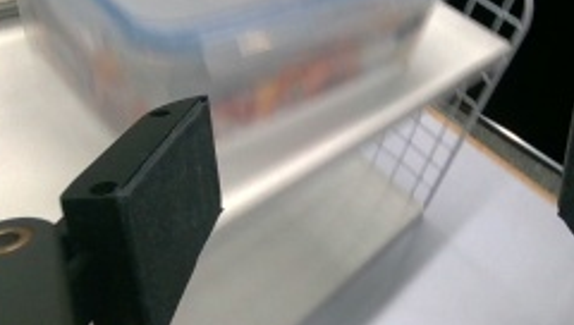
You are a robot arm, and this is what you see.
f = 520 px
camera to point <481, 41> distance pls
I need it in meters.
approx. 0.351 m
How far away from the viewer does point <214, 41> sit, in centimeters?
approx. 18.0 cm
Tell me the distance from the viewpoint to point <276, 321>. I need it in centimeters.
approx. 38.5 cm
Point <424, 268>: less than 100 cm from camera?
yes
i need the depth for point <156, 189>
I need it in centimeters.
approx. 8.5 cm
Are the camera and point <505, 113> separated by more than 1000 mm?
no
